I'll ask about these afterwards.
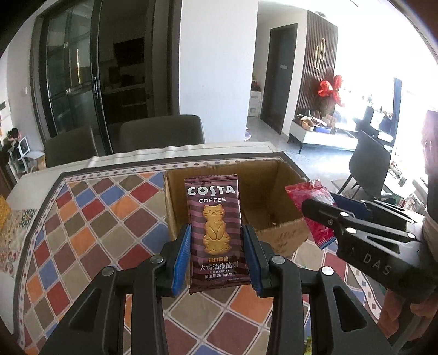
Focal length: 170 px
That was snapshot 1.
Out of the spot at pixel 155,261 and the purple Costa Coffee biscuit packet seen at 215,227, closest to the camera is the spot at pixel 155,261.
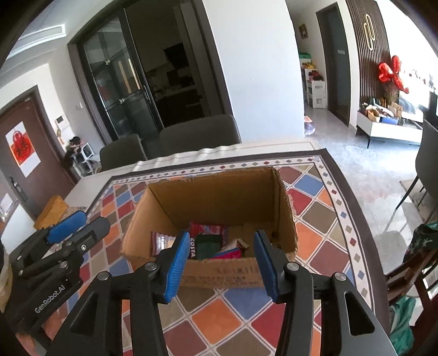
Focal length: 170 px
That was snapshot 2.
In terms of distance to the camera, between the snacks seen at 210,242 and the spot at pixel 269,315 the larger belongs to the snacks seen at 210,242.
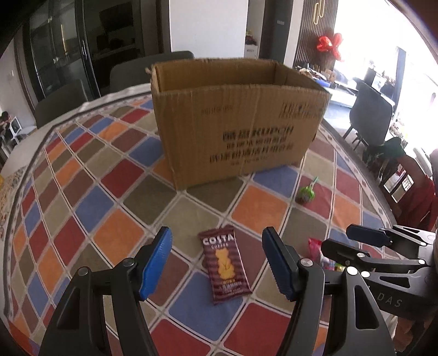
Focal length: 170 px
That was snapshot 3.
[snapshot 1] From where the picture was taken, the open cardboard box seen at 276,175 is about 13 in away.
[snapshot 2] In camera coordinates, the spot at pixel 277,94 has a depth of 44 in.
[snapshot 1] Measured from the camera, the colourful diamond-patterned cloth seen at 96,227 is 13 in away.
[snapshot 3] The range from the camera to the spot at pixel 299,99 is 6 in.
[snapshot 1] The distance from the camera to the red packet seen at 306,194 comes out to 6 in.
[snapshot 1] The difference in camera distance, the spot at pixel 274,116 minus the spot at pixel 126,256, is 107 in.
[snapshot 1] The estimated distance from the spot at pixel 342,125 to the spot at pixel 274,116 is 55 in.
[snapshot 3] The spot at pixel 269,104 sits 6 in from the camera.
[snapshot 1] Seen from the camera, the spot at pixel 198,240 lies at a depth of 4 in.
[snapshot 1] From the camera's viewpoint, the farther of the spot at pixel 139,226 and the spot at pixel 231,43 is the spot at pixel 231,43.
